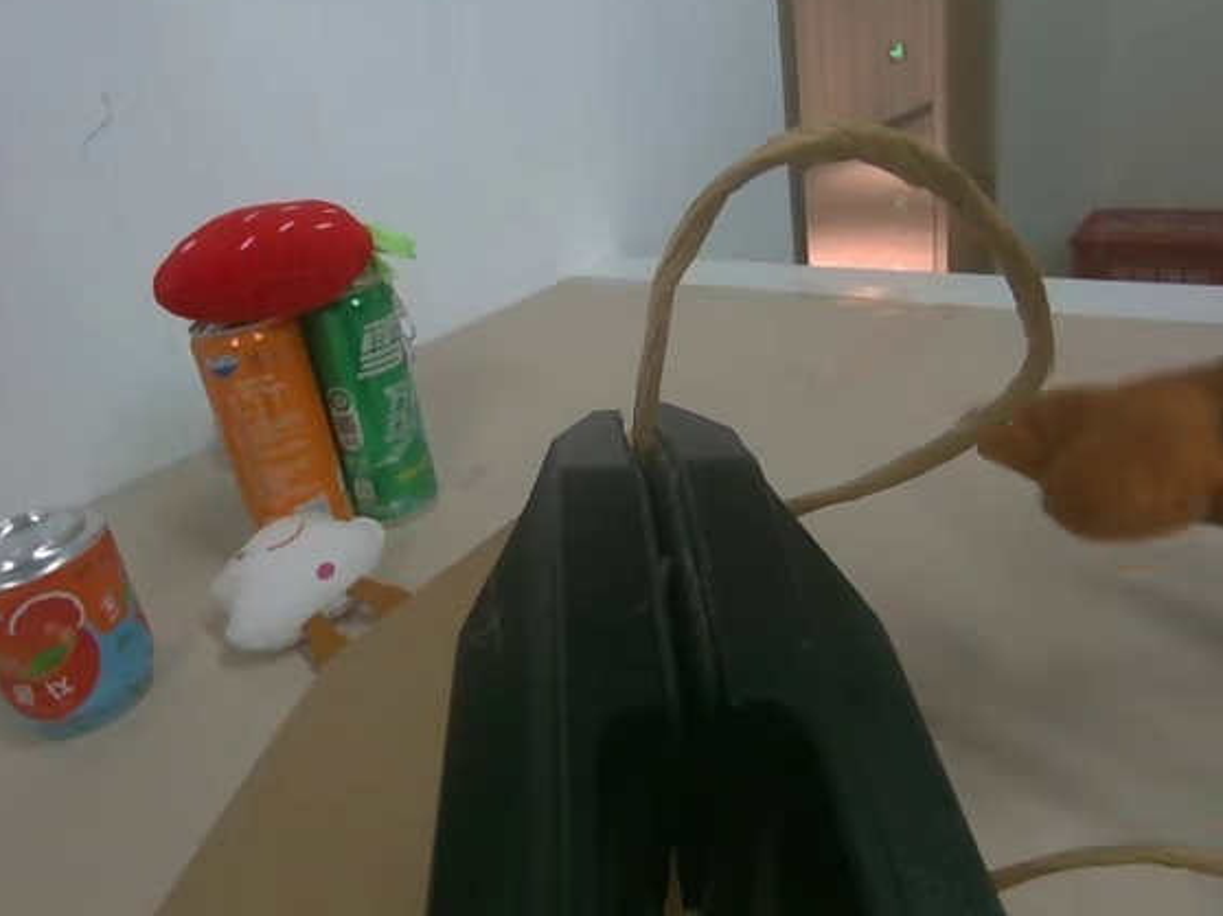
Input: The orange can near (266, 419) never gets reached by a sideways scan starting at the image centre if the scan goes which way, left or right?
Output: right
Input: If the robot was trying to centre the green can near (373, 397), did its aim overshoot to the right?
Output: yes
Input: If I poke the red plush cap near (261, 257) on its right side, will it slide toward the centre of the photo?
Output: no
